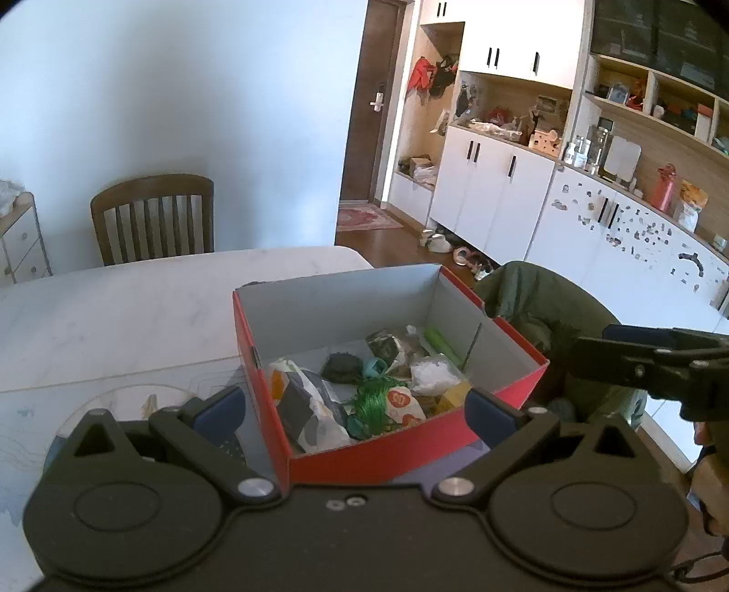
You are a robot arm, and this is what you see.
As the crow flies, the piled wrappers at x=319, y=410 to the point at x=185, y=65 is 1200 mm.
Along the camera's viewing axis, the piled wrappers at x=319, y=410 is 275 mm out.
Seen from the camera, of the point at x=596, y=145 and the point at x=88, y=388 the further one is the point at x=596, y=145.
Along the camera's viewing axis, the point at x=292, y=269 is 603 mm out.
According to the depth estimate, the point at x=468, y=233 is 2324 mm from the camera.
